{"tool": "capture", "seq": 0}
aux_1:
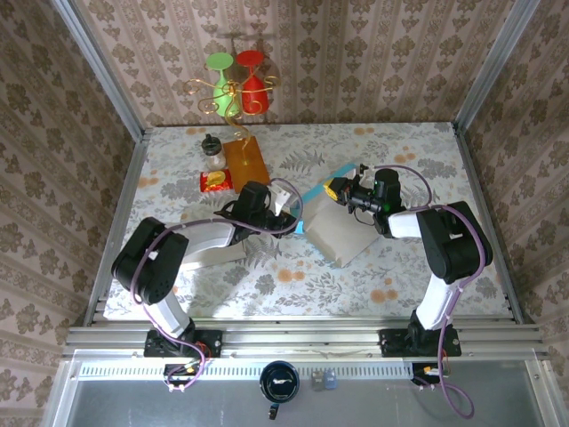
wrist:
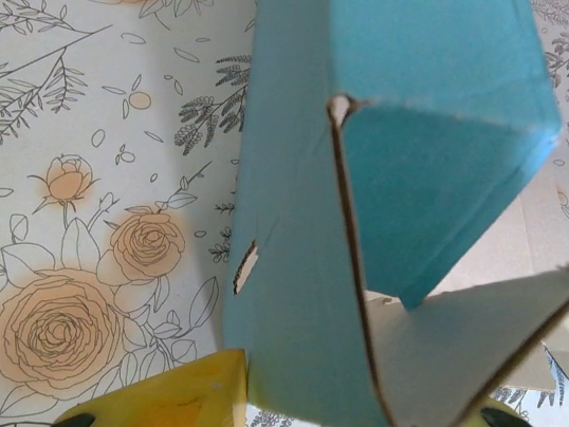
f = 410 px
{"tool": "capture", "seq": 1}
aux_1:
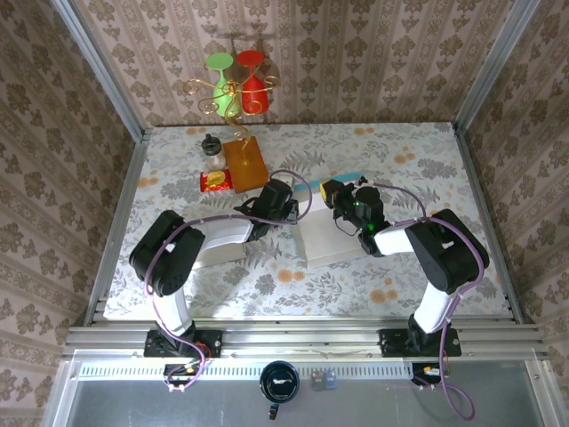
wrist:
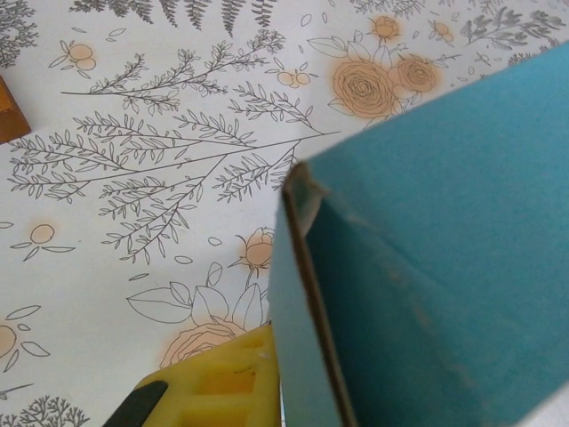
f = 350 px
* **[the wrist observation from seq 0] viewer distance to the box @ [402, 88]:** 5.6 centimeters
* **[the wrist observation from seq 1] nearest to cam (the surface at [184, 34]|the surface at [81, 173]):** the surface at [81, 173]
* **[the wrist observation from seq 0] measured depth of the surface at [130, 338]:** 14.3 centimeters
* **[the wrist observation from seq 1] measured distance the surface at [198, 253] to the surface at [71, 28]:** 13.5 centimeters
